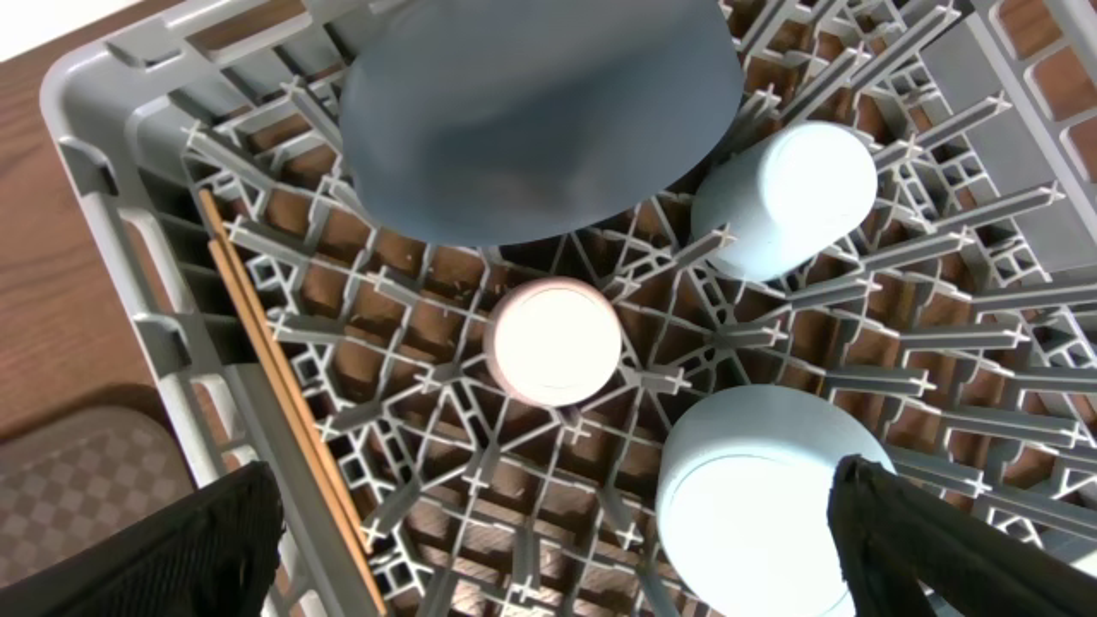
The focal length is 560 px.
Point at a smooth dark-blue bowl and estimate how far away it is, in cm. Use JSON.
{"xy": [540, 112], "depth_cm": 21.1}
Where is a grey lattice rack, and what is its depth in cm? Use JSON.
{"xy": [153, 257], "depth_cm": 28.8}
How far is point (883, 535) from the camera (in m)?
0.08
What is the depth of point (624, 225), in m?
0.35
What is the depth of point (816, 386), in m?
0.35
